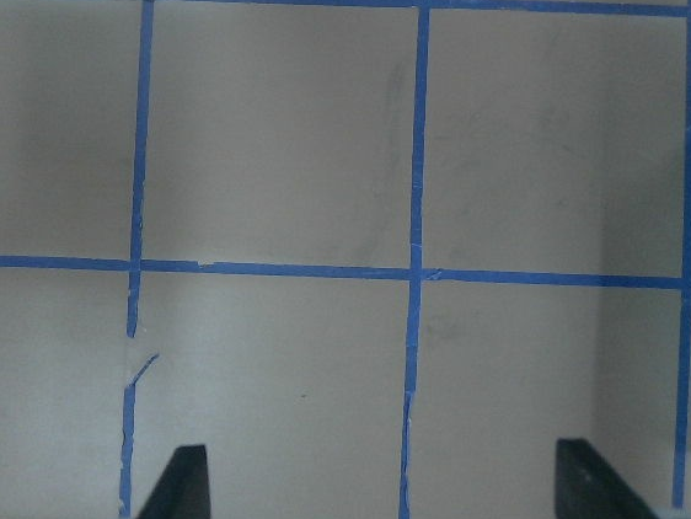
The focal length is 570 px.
(1) i need the depth for the point at (x=108, y=411)
Reply in plain English.
Solution: In camera coordinates, the point at (x=108, y=411) has a depth of 501 mm.
(2) For this image, determine the depth of the point at (x=196, y=256). Reply in plain English.
Solution: The distance between the lens and the point at (x=196, y=256) is 498 mm.
(3) What depth does the camera see the point at (x=284, y=133) at? Reply in plain English.
Solution: Looking through the camera, the point at (x=284, y=133) is about 495 mm away.
(4) Let me know whether the point at (x=690, y=26) is farther from the camera than 770 mm. Write 1 for yes and 0 for no.
Solution: 0
(5) How far is the point at (x=373, y=332) from where the picture was taken? Reply in plain English.
Solution: The distance from the camera to the point at (x=373, y=332) is 500 mm.
(6) Depth of the point at (x=423, y=353) from the viewer? Reply in plain English.
Solution: Seen from the camera, the point at (x=423, y=353) lies at a depth of 501 mm.
